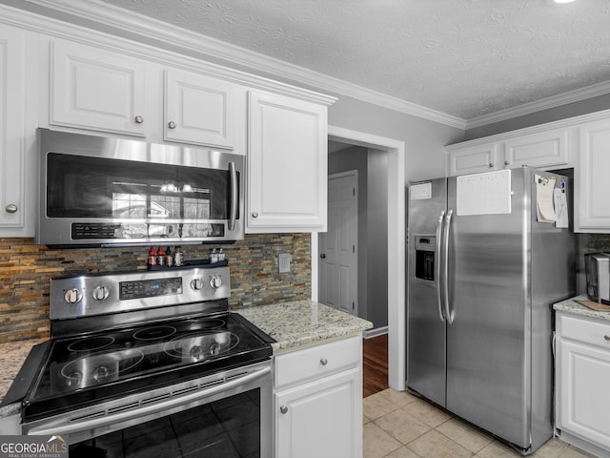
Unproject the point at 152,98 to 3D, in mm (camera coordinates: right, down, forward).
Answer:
(-658, -560, 1464)

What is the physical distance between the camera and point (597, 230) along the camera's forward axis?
88.5 inches

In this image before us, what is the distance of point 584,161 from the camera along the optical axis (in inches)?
90.3

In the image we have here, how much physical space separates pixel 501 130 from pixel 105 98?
3.18 m

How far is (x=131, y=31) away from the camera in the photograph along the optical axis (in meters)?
1.78

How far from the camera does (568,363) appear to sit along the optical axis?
2.15m

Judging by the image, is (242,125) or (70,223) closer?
(70,223)

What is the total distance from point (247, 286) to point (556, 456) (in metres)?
2.16

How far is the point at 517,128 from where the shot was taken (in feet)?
9.91

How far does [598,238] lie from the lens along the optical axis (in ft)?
8.21

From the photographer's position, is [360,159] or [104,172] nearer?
[104,172]

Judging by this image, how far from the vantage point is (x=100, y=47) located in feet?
4.44

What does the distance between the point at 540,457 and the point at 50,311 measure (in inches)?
110

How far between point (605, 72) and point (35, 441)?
3.53m

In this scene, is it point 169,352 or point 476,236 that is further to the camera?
point 476,236

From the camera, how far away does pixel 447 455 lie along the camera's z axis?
2088 millimetres

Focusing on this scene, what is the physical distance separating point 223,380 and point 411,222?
1929 mm

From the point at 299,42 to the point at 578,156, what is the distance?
2023mm

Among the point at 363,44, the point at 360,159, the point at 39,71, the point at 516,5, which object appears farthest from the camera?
the point at 360,159

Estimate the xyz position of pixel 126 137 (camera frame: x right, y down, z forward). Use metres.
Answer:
(-0.75, -0.38, 1.42)

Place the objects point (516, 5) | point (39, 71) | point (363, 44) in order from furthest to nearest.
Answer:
1. point (363, 44)
2. point (516, 5)
3. point (39, 71)

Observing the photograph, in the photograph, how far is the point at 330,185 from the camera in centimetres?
484

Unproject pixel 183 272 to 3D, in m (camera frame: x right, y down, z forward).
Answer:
(-0.61, 0.22, 1.72)
